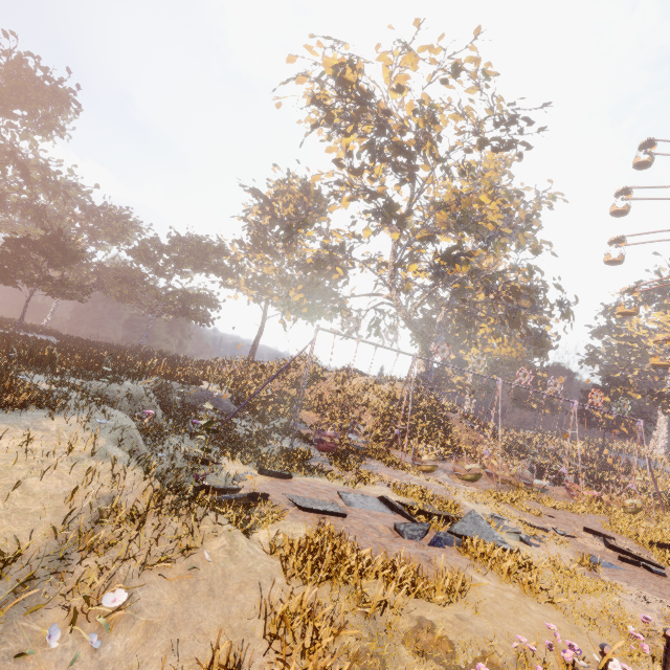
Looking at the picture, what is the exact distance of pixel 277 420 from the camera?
2131 cm

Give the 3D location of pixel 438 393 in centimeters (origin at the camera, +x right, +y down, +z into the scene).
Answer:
(1113, 627, 3616)

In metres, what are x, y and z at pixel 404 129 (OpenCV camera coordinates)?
(5.01, -14.80, 24.11)

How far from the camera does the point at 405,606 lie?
5.50m

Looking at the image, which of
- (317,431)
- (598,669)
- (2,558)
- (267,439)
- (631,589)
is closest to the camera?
(2,558)

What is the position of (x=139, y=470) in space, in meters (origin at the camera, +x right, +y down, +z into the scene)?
(-3.87, 2.69, 6.64)

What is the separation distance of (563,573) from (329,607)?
7.96 metres

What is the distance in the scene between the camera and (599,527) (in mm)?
15750

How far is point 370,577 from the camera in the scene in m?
6.05

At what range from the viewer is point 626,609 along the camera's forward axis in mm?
7266

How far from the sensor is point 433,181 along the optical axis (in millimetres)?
26250

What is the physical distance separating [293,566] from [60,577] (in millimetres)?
3119

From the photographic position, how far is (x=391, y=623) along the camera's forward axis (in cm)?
478

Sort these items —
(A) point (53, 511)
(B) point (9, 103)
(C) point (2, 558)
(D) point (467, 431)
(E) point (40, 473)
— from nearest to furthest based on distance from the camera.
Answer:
(C) point (2, 558) < (A) point (53, 511) < (E) point (40, 473) < (D) point (467, 431) < (B) point (9, 103)

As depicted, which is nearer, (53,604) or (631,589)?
(53,604)

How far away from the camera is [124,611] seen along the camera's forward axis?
156 inches

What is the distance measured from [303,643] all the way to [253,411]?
1762 cm

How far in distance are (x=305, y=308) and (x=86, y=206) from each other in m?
32.6

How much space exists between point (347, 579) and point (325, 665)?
256 centimetres

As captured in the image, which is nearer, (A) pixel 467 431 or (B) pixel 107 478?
(B) pixel 107 478

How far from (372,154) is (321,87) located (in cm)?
478

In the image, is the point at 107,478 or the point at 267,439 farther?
the point at 267,439

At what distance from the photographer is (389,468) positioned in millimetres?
17359
